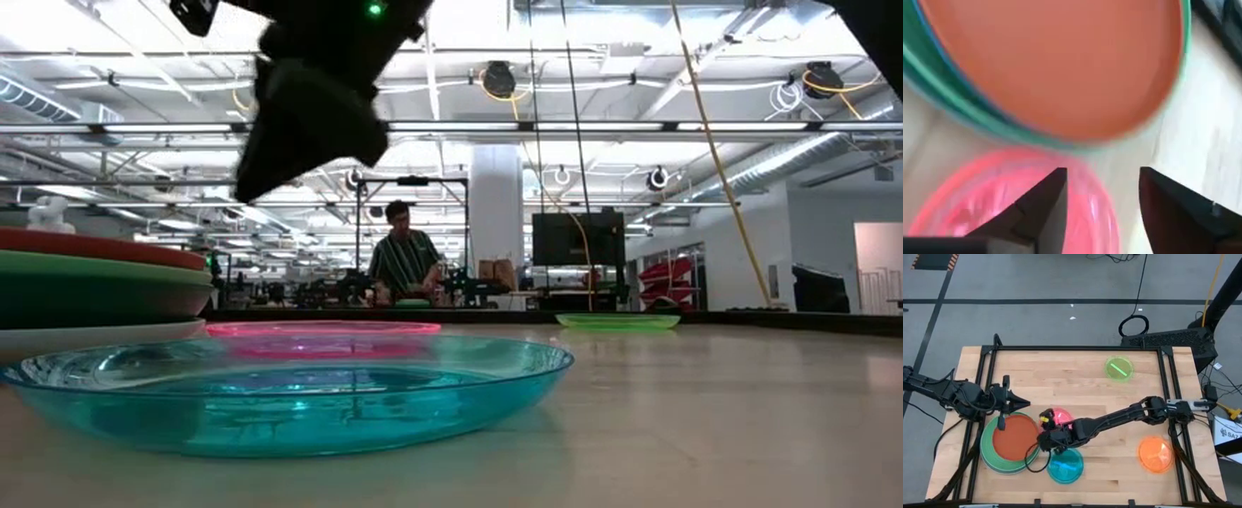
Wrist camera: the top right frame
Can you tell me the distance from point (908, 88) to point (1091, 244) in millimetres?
161

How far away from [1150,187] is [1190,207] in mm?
20

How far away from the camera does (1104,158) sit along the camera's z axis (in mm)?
235

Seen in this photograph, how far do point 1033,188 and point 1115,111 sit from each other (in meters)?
0.122

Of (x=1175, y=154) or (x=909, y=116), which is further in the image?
(x=1175, y=154)

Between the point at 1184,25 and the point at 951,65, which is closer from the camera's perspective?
the point at 951,65

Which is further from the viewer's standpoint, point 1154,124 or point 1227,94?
point 1227,94

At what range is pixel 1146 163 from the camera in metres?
0.265

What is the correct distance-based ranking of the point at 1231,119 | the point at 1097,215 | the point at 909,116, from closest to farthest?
the point at 909,116 < the point at 1097,215 < the point at 1231,119

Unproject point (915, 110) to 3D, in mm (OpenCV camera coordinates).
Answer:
(-86, -9, 158)

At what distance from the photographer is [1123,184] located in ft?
0.801

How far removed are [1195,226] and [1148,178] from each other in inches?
1.18

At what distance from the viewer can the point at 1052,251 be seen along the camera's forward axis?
7.6 cm

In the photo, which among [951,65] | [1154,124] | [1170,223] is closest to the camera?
[1170,223]

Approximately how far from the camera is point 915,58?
0.122 meters

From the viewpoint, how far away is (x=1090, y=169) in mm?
225

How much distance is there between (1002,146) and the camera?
183 mm

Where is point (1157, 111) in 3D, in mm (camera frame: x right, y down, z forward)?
(64, -12, 215)

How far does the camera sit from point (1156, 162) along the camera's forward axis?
273 mm

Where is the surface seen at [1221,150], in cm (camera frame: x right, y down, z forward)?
(18.0, 2.9, 34.6)

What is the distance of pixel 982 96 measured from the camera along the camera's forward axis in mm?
139

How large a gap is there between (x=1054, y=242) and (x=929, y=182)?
110mm

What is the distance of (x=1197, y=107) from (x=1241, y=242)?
11.55 inches
